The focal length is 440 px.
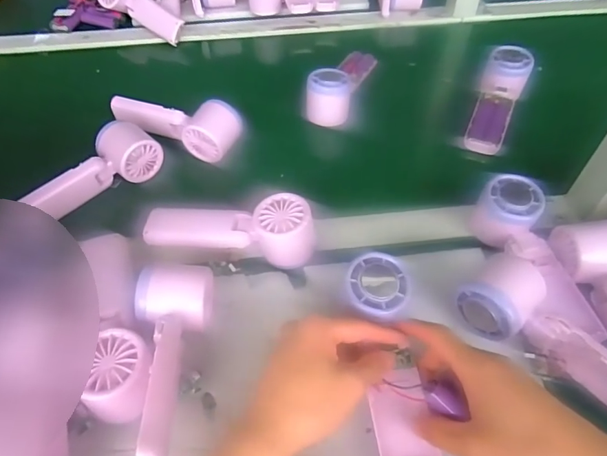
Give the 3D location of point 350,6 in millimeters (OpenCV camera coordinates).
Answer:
(78, -366, 724)

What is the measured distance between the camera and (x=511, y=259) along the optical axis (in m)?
0.368

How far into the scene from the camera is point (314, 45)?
0.749 metres

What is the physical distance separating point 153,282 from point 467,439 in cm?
25.2

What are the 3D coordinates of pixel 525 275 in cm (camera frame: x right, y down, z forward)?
(18.1, 3.9, 35.7)

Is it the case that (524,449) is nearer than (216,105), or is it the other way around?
(524,449)

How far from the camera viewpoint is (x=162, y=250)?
0.423 meters

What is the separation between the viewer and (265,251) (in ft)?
1.351

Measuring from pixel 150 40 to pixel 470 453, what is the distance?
2.359ft

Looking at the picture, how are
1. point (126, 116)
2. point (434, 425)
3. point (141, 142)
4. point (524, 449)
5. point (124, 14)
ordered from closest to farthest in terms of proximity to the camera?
1. point (524, 449)
2. point (434, 425)
3. point (141, 142)
4. point (126, 116)
5. point (124, 14)

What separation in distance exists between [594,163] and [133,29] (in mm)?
684

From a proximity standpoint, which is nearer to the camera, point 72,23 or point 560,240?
point 560,240

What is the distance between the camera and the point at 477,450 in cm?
27.6

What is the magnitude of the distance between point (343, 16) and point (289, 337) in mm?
604

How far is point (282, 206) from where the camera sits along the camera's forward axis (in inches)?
16.22

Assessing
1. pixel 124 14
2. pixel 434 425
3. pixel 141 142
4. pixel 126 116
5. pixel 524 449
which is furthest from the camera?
pixel 124 14

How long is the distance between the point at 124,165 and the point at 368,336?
12.91 inches

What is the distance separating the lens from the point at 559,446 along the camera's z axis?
0.252 meters

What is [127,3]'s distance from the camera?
27.46 inches

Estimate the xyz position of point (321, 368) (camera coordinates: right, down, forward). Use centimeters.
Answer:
(1.2, 9.3, 29.1)

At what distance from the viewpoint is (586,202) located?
1.463 feet

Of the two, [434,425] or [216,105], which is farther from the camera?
[216,105]

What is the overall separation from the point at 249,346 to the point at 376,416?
0.400ft
